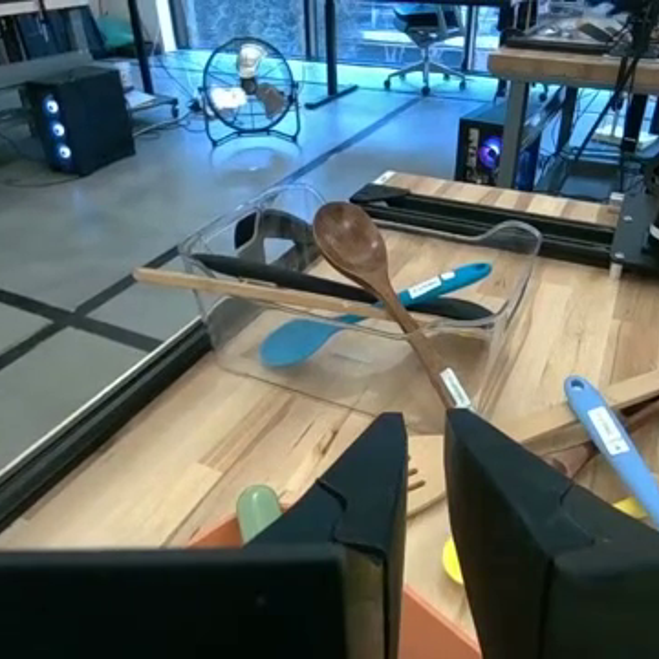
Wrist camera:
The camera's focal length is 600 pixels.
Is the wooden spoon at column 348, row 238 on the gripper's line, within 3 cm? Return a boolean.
false

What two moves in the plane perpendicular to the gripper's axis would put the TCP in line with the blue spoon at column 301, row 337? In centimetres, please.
left by 7.3 cm; down by 11.4 cm

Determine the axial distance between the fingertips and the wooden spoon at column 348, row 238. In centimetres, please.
approx. 36.4 cm

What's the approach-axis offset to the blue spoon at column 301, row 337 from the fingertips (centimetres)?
approx. 36.4 cm

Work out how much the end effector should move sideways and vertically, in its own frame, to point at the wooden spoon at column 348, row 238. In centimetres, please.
left by 3.2 cm; down by 3.2 cm

